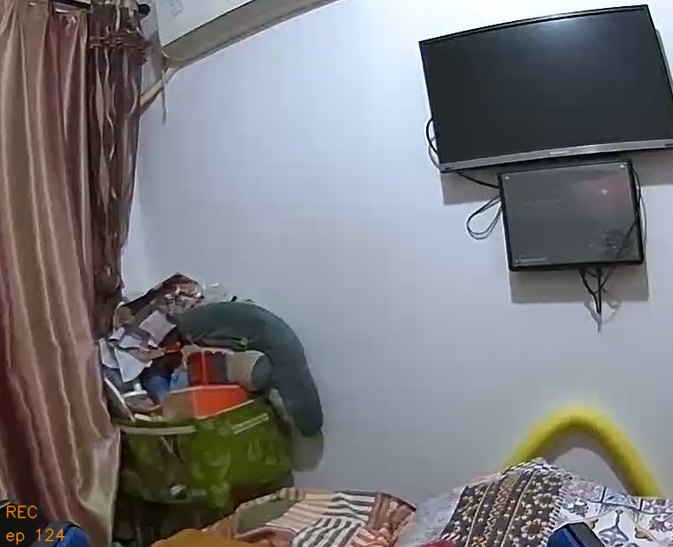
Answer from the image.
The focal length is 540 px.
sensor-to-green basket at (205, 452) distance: 1.60 metres
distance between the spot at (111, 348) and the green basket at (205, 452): 0.62 metres
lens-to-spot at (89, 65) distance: 2.11 metres
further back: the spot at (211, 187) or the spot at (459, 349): the spot at (211, 187)
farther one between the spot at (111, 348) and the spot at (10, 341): the spot at (111, 348)
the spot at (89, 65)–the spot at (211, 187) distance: 0.83 metres
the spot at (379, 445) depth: 1.82 metres
